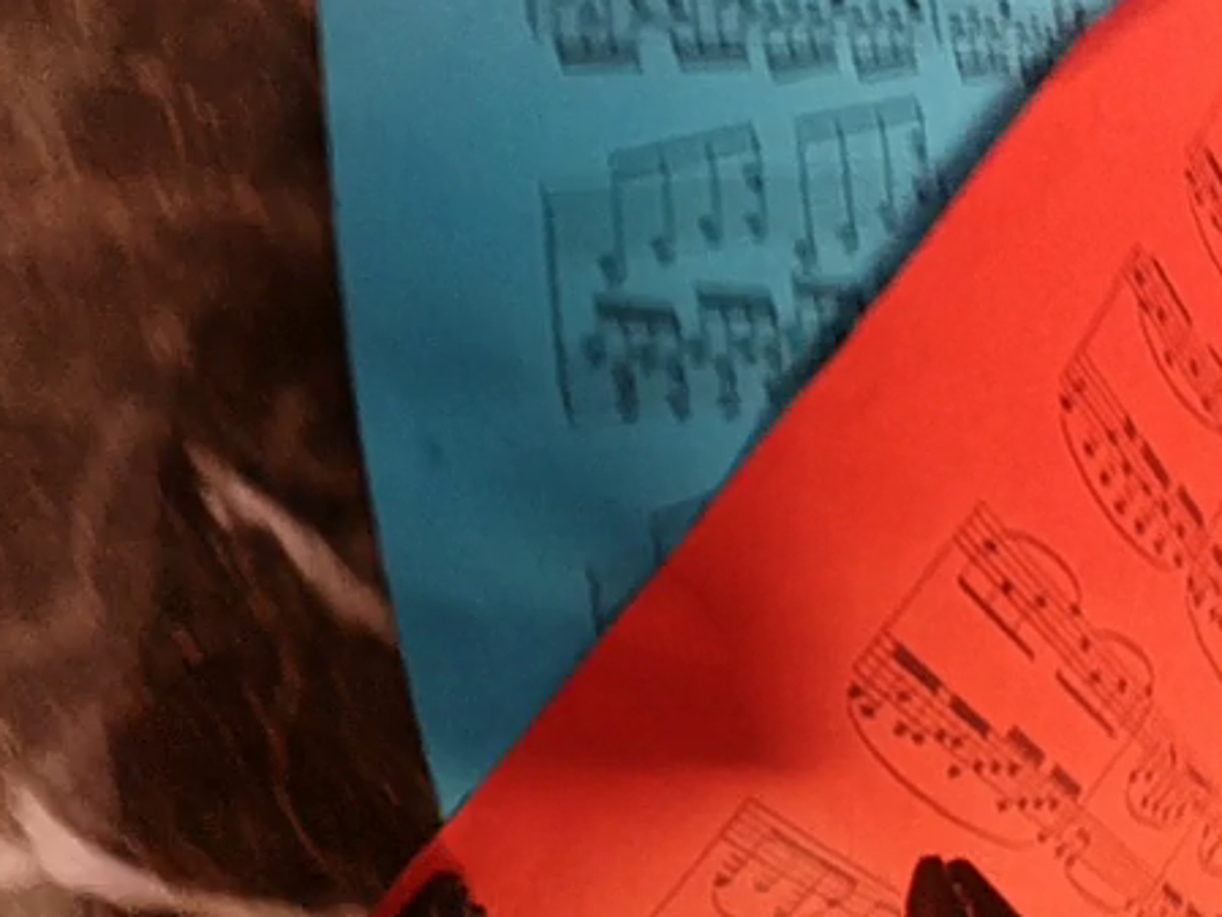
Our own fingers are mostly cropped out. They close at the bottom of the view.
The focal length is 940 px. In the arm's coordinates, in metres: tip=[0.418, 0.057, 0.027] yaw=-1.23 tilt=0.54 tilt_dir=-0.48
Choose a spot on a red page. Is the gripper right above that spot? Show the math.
Red page: at (1111, 551)
Going straight down, the gripper lands at: (674, 876)
Offset right in the picture ≈ 0.068 m
Offset up in the picture ≈ 0.032 m
Picture right, in the arm's axes = (cos(yaw), sin(yaw)) = (cos(-1.23), sin(-1.23)) = (0.334, -0.942)
Picture up, in the arm's axes = (-sin(yaw), cos(yaw)) = (0.942, 0.334)
Move = offset right * picture right + offset up * picture up = 0.068 * (0.334, -0.942) + 0.032 * (0.942, 0.334) = (0.053, -0.053) m
Goal = tip + move = (0.418, 0.057) + (0.053, -0.053) = (0.471, 0.004) m
Length of the move = sqrt(0.053^2 + (-0.053)^2) = 0.075 m
Lined up (within 0.02 m)? 0.075 >= 0.02, so no
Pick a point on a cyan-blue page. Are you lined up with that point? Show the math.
Cyan-blue page: at (572, 303)
Going straight down, the gripper lands at: (674, 876)
Offset right in the picture ≈ -0.009 m
Offset up in the picture ≈ 0.066 m
Picture right, in the arm's axes = (cos(yaw), sin(yaw)) = (cos(-1.23), sin(-1.23)) = (0.334, -0.942)
Picture up, in the arm's axes = (-sin(yaw), cos(yaw)) = (0.942, 0.334)
Move = offset right * picture right + offset up * picture up = -0.009 * (0.334, -0.942) + 0.066 * (0.942, 0.334) = (0.059, 0.031) m
Goal = tip + move = (0.418, 0.057) + (0.059, 0.031) = (0.477, 0.088) m
Length of the move = sqrt(0.059^2 + 0.031^2) = 0.067 m
Lined up (within 0.02 m)? 0.067 >= 0.02, so no
